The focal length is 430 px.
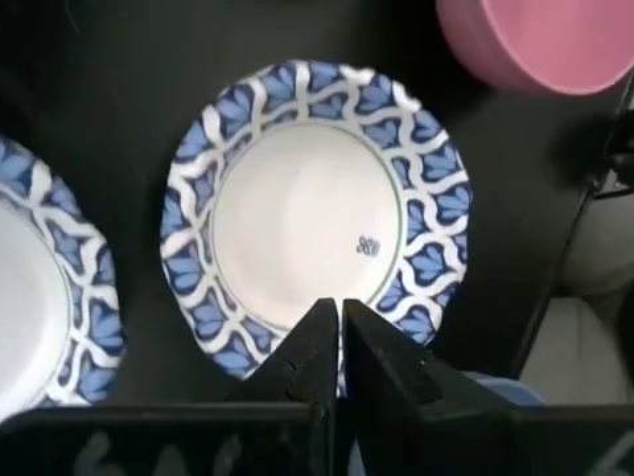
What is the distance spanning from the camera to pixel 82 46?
214 millimetres

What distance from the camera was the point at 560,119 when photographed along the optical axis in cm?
35.7

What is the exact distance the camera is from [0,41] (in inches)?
7.86

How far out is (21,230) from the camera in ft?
0.674

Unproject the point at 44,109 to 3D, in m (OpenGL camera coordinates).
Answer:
(-0.137, 0.065, -0.209)

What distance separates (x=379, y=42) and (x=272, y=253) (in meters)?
0.154

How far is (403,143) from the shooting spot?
263mm

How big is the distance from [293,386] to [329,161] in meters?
0.222

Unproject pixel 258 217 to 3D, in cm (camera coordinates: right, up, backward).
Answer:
(-3.6, 1.2, -25.9)

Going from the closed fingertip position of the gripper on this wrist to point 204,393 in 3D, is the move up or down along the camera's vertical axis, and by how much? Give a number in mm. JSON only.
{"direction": "down", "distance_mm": 74}

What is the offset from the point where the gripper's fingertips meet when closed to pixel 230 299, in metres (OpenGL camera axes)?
(-0.056, -0.015, -0.135)

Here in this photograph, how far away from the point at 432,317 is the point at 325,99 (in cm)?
14.4

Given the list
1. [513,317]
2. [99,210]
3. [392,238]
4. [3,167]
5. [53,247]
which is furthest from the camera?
[513,317]

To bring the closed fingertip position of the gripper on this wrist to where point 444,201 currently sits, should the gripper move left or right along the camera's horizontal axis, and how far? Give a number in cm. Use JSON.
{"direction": "right", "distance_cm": 7.3}

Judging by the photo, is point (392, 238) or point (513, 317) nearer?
point (392, 238)

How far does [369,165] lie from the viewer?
0.922 ft

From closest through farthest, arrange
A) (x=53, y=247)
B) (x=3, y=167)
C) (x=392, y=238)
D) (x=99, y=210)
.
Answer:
(x=3, y=167) → (x=53, y=247) → (x=99, y=210) → (x=392, y=238)

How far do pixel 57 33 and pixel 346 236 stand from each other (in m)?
0.195

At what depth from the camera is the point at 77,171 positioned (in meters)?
0.218

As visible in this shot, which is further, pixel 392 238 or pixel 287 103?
pixel 392 238

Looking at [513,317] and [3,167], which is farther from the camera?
[513,317]

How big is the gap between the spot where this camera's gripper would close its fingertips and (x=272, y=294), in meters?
0.156

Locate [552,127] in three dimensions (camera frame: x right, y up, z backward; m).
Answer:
(0.191, 0.090, -0.354)

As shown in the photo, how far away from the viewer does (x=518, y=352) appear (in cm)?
36.3

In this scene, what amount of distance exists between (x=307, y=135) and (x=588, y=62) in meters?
0.193

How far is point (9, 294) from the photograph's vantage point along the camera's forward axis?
20.9cm

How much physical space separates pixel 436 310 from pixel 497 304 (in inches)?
4.26
